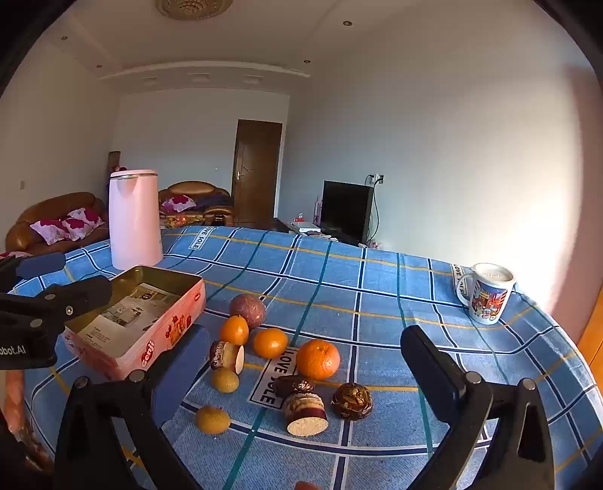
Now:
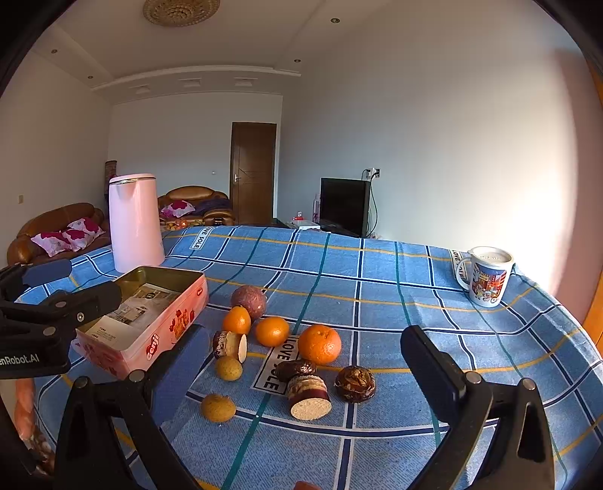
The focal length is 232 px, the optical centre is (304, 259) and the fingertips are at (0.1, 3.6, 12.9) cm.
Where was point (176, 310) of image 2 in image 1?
[173, 316]
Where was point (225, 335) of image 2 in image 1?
[222, 346]
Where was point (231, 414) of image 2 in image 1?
[226, 426]
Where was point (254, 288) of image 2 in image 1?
[253, 297]
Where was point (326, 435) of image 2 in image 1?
[321, 452]
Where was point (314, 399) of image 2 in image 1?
[311, 418]
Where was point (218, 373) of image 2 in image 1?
[213, 384]
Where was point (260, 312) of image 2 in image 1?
[259, 322]
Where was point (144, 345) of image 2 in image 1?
[140, 352]
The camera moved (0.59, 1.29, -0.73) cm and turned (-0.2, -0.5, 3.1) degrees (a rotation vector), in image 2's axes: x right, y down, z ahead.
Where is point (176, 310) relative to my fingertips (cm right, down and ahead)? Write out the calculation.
Same point in image 1: (173, 316)
Lens distortion: too large to triangulate
Estimated depth ≈ 24.6 cm
Right of the camera ≈ -15.4 cm
Down from the camera ≈ 6.1 cm
Offset = (right, down, depth) - fingertips = (-15.4, 6.1, 24.6) - (0.1, 3.6, 12.9) = (-15.5, 2.5, 11.7) cm
Between the fingers? no
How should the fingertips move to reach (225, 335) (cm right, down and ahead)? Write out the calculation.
Same point in image 1: (222, 346)
Lens distortion: too large to triangulate
Estimated depth ≈ 22.2 cm
Right of the camera ≈ -8.2 cm
Down from the camera ≈ 7.9 cm
Offset = (right, down, depth) - fingertips = (-8.2, 7.9, 22.2) - (0.1, 3.6, 12.9) = (-8.3, 4.3, 9.3) cm
Between the fingers? no
